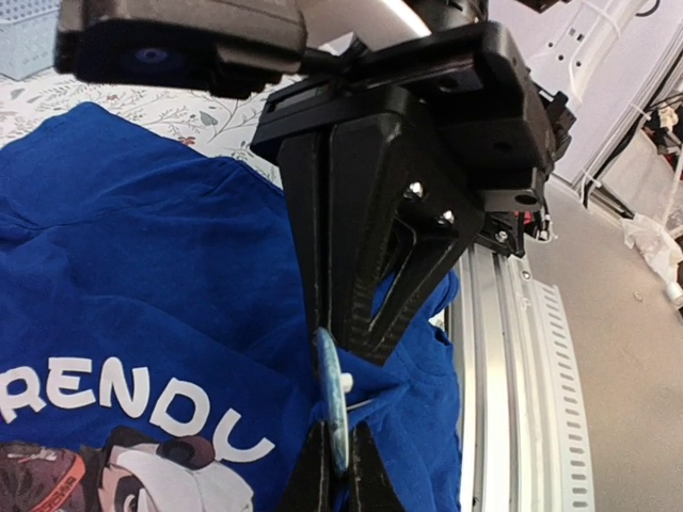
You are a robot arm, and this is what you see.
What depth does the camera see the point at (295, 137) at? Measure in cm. about 11.9 centimetres
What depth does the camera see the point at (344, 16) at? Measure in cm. about 8.5 centimetres
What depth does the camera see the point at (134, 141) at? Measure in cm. about 27.6 centimetres
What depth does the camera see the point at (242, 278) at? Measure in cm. about 22.1 centimetres
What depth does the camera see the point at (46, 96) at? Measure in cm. about 28.7 centimetres
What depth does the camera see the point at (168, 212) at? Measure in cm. about 23.7 centimetres
